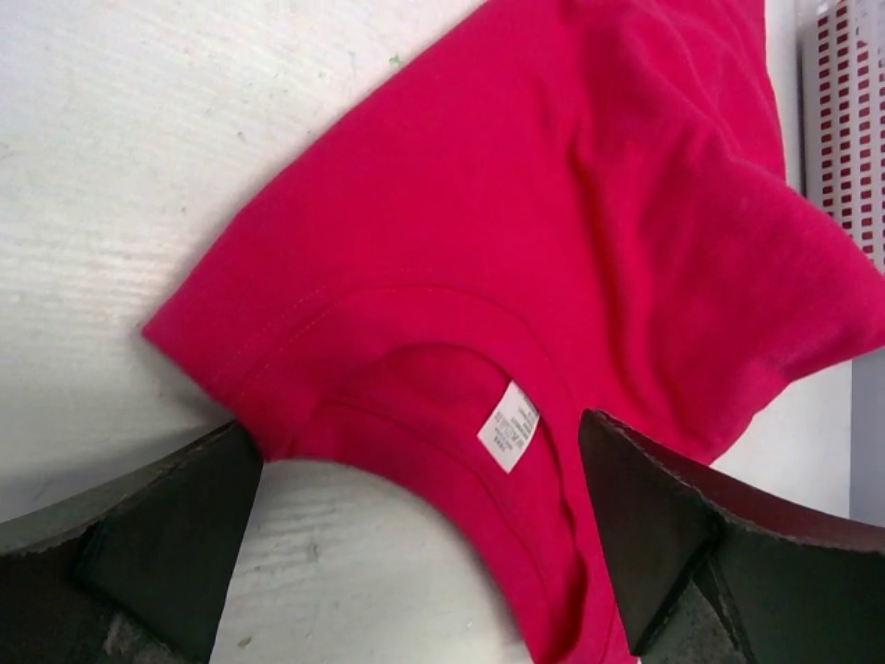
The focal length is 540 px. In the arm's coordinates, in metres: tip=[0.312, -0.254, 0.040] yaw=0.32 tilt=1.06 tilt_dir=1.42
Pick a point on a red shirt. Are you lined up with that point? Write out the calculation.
Red shirt: pixel (553, 249)
Going straight down, the gripper lands at: (376, 418)
Error right in the image ≈ 0.089 m
Error up in the image ≈ 0.064 m
Image right, in the arm's axes = (cos(yaw), sin(yaw)) = (cos(0.32), sin(0.32)) = (0.949, 0.315)
Image up, in the arm's axes = (-sin(yaw), cos(yaw)) = (-0.315, 0.949)
Move = error right · image right + error up · image up = 0.089 · (0.949, 0.315) + 0.064 · (-0.315, 0.949) = (0.064, 0.089) m
Target = tip + move = (0.312, -0.254) + (0.064, 0.089) = (0.376, -0.165) m
Distance to move = √(0.064² + 0.089²) = 0.110 m
Lined up (within 0.02 m)? 0.110 ≥ 0.02, so no
